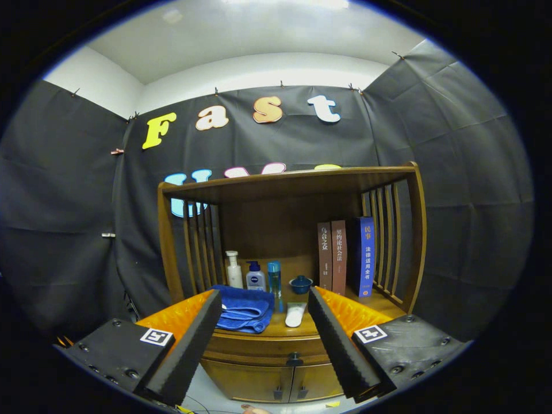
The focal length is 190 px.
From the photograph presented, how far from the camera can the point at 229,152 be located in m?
1.014

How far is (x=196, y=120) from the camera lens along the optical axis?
41.30 inches

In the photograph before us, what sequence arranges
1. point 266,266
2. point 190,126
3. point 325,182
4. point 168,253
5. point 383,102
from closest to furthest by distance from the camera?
point 168,253 < point 325,182 < point 266,266 < point 383,102 < point 190,126

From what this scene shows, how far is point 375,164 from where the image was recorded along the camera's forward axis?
934 millimetres

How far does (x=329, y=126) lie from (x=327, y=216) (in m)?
0.683

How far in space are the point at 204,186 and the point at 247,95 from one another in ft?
3.525

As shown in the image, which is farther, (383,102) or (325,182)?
(383,102)

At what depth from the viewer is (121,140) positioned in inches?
39.18

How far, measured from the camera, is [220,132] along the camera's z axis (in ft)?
3.376

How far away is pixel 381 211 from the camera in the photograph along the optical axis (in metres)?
0.485

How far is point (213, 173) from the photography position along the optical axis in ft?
3.314

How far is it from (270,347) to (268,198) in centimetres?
51.5

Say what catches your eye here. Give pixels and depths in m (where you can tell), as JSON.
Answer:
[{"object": "small blue lidded bowl", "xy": [301, 283], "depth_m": 0.547}, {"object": "top shelf", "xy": [294, 179], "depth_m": 0.359}, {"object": "folded blue towel", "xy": [245, 310], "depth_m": 0.356}, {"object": "small dark handle", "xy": [294, 360]}, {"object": "wooden cabinet", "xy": [288, 207], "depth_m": 0.682}, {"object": "white tube", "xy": [295, 314], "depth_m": 0.372}]

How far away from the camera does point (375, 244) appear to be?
495 mm

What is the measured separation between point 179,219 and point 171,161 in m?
0.435

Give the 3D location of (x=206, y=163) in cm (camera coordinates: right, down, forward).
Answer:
(-40.2, -29.4, 101.7)

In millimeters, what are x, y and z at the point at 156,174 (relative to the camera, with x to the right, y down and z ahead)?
(-766, -251, 1023)

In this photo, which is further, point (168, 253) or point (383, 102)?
point (383, 102)
